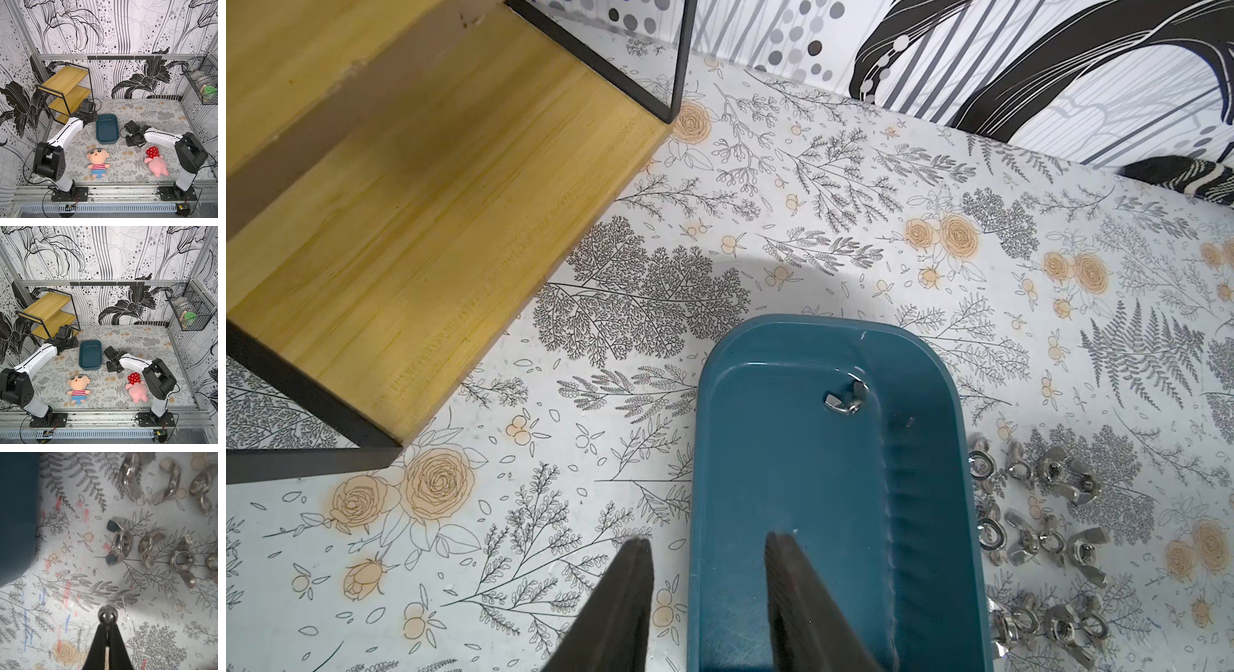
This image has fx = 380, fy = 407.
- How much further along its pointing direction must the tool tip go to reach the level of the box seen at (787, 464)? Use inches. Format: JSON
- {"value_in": 5.4}
